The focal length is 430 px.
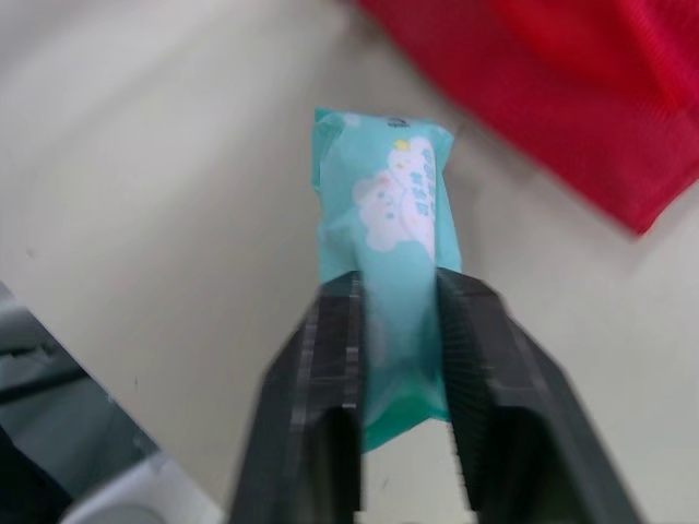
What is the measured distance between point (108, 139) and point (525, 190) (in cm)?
16.9

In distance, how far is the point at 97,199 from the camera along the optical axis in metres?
0.172

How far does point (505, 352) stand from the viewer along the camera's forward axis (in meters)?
0.066

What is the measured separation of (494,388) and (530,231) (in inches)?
4.10

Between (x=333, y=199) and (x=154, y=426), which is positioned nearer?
(x=333, y=199)

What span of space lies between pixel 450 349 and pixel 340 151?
0.197 ft

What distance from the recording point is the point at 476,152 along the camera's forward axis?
15.9cm

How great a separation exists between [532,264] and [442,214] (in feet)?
0.160

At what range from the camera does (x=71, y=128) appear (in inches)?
7.11

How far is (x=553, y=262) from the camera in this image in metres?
0.148

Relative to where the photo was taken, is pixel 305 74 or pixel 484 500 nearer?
pixel 484 500

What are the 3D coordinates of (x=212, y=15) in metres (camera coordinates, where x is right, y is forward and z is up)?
(-0.061, 0.187, 0.109)

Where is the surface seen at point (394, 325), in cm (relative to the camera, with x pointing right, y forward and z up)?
(0.9, 8.6, -1.3)

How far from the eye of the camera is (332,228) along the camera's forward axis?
106 millimetres

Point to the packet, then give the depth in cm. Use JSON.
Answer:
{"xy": [388, 207], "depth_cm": 9.9}

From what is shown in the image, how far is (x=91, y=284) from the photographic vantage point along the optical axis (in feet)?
0.539

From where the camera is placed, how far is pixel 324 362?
2.59 inches

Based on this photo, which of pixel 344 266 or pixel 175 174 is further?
pixel 175 174
